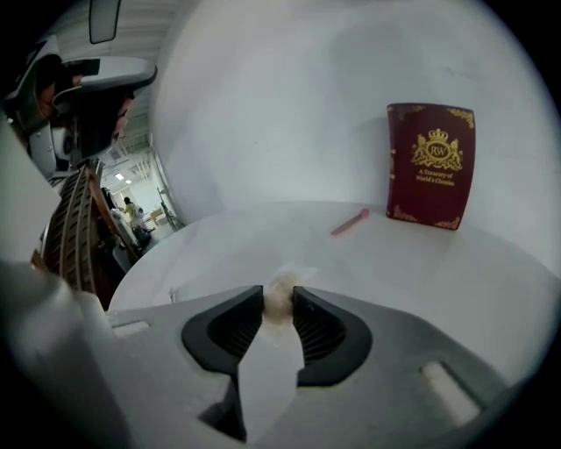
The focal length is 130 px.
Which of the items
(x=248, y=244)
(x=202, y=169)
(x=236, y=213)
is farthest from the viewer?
(x=202, y=169)

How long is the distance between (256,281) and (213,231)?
24.8 centimetres

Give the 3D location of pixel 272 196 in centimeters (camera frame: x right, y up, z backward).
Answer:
(-2.2, 9.3, -49.5)

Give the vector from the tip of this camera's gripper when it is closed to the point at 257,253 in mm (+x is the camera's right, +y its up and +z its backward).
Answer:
(-32, -7, -132)

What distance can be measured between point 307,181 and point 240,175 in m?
0.32

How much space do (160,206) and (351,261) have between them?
4.67 m

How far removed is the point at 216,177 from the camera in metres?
0.70

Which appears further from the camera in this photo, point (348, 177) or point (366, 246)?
point (348, 177)

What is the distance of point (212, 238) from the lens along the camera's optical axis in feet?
1.08

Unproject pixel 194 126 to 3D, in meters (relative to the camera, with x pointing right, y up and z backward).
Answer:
(-0.505, 0.570, -0.615)

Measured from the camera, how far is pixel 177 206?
2.33 m

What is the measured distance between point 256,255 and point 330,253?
128 mm

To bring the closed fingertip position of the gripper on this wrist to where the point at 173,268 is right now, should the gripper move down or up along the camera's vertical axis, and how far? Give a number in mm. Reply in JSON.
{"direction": "down", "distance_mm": 55}

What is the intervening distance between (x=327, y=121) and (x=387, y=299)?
13.90 inches

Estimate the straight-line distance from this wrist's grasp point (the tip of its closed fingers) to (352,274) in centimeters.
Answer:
11.8

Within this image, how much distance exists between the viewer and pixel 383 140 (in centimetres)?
20.4

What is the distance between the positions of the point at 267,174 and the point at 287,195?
0.334 feet

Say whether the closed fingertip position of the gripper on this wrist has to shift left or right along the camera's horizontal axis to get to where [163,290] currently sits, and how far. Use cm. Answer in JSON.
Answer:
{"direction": "left", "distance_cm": 21.5}

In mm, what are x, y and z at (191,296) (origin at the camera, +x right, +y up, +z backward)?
(-140, -122, -174)

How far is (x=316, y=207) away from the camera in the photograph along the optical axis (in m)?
0.35

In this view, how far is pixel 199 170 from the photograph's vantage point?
82.6 centimetres

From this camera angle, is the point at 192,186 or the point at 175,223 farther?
the point at 175,223

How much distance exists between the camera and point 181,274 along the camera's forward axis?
0.22 meters

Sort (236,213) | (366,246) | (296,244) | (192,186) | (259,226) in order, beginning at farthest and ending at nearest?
(192,186)
(236,213)
(259,226)
(296,244)
(366,246)

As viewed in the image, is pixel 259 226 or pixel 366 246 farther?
pixel 259 226

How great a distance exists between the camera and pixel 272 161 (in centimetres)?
41.6

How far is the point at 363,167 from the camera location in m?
0.26
